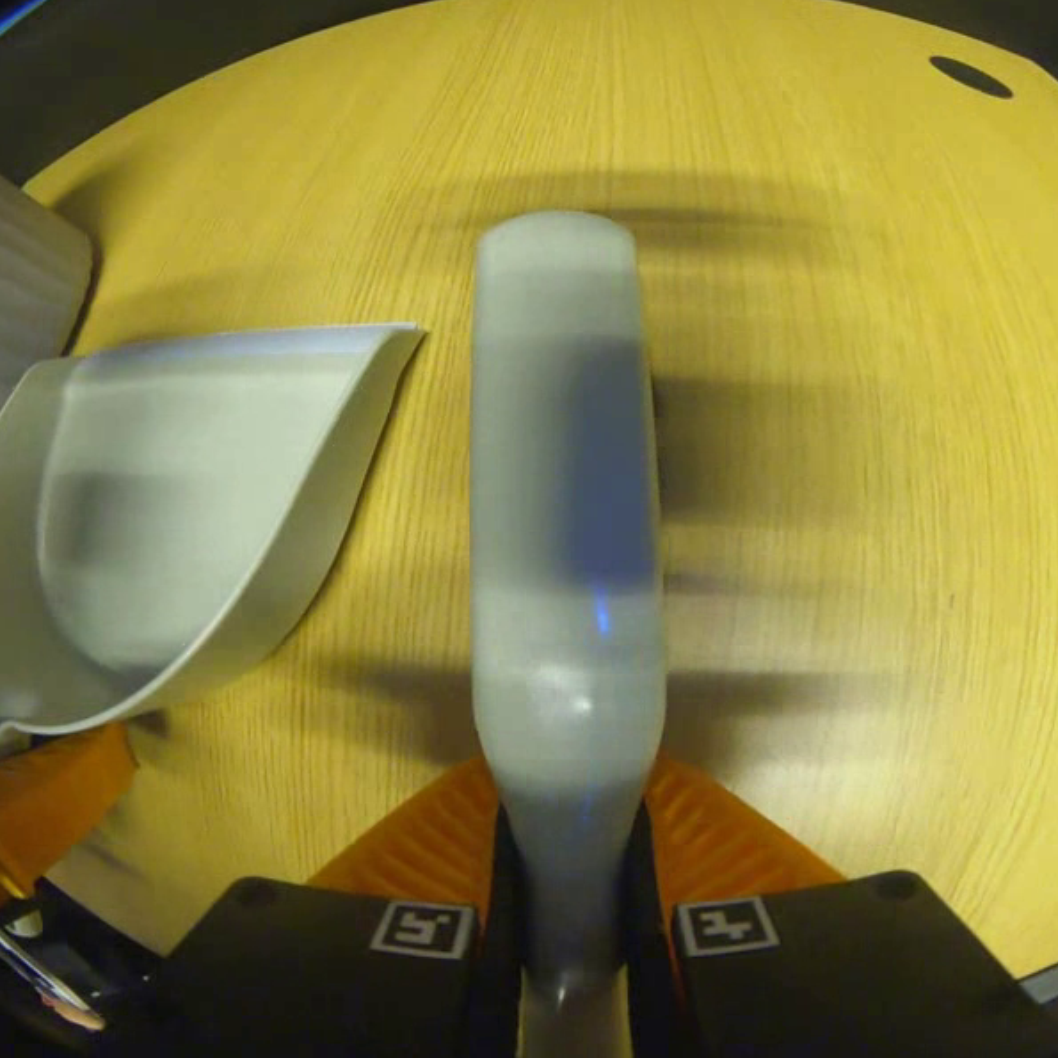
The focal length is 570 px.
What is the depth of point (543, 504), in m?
0.103
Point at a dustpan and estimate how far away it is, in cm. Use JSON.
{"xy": [180, 500], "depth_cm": 17.8}
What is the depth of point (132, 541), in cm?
18.0
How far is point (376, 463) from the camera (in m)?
0.168
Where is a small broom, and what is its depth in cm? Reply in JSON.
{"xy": [562, 466], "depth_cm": 10.3}
